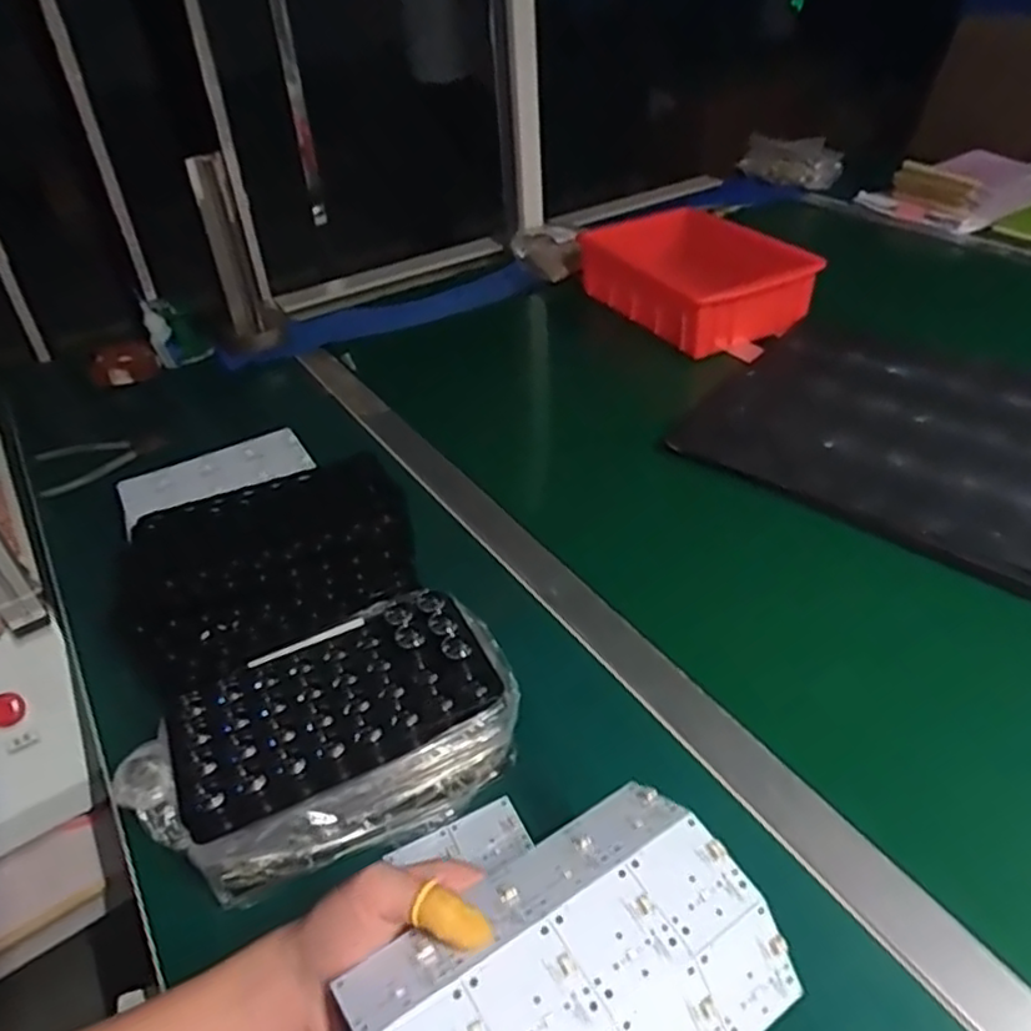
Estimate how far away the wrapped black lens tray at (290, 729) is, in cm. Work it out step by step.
Edges: (148, 835), (512, 670)
Physical size ≈ 26.1 cm
Size in the image = √((512 - 148)² + (835 - 670)²) = 400 px
Focal length ≈ 780 px
Distance from the camera = focal length · physical size / size in the image = 780 · 26.1 / 400 = 50.9 cm
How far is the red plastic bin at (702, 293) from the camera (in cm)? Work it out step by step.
Edges: (581, 234), (801, 319)
Physical size ≈ 32.9 cm
Size in the image = √((801 - 581)² + (319 - 234)²) = 236 px
Distance from the camera = focal length · physical size / size in the image = 780 · 32.9 / 236 = 108.7 cm
